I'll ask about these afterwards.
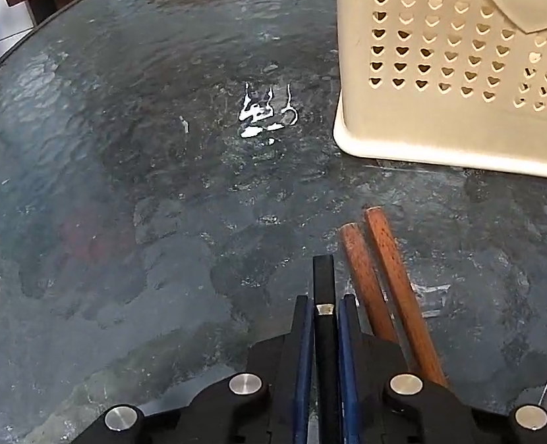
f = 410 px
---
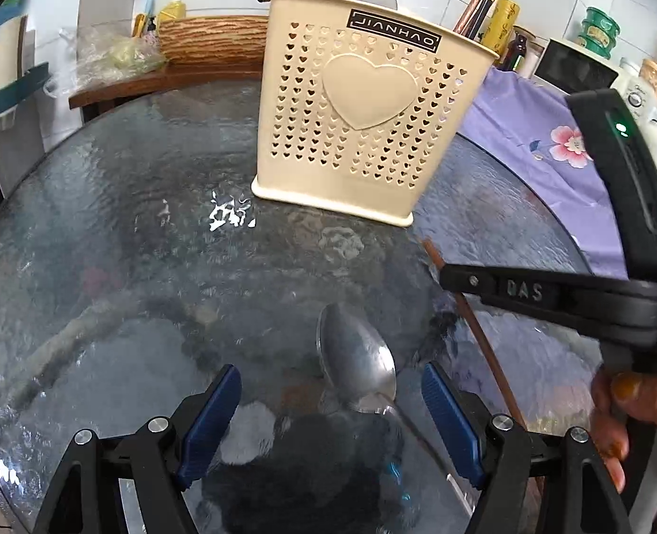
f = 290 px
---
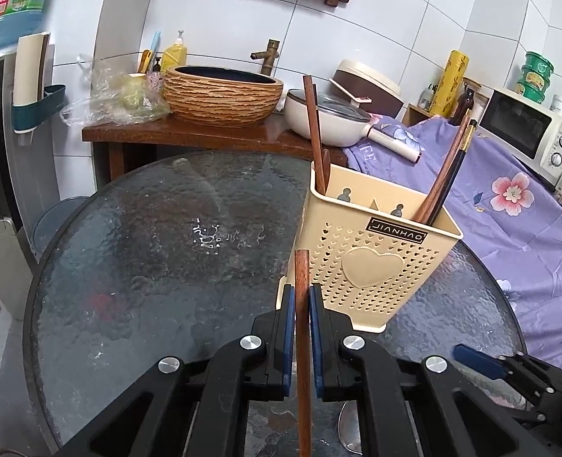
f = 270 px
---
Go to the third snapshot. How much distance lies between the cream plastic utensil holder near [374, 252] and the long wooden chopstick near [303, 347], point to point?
5 inches
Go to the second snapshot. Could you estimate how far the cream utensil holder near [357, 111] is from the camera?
Close to 6 inches.
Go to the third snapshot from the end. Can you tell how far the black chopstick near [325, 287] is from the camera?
Roughly 5 inches.
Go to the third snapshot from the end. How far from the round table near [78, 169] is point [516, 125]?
They're about 8 inches apart.
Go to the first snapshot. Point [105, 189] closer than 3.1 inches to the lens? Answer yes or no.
no
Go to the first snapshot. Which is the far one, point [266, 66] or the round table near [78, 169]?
I think point [266, 66].
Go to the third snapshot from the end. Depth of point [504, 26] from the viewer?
Point [504, 26] sits about 4 inches away.
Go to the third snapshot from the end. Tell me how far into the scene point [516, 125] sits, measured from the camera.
Close to 5 inches.
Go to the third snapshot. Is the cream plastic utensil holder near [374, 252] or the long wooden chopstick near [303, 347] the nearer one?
The long wooden chopstick is closest.
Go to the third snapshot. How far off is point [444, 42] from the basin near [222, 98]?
Just about 47 inches.
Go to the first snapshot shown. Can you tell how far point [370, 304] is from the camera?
Somewhere near 5 inches.
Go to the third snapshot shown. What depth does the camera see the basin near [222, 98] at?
That's 25 inches.
